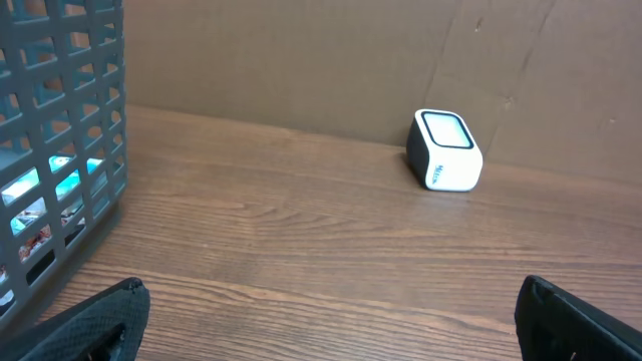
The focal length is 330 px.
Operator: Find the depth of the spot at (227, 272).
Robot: Around 31.2 cm
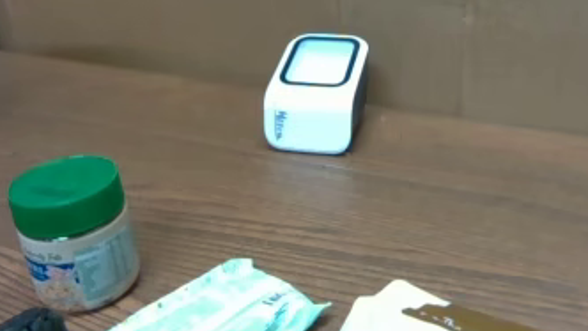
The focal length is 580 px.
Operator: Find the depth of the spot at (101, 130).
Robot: Around 66.9 cm
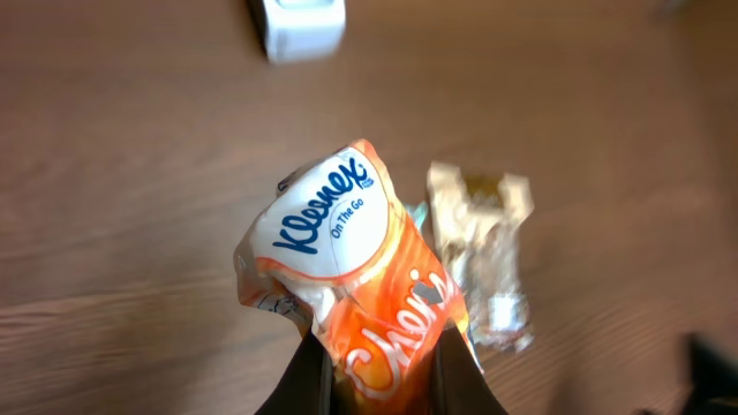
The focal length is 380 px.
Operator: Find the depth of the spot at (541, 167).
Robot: Around 56.3 cm
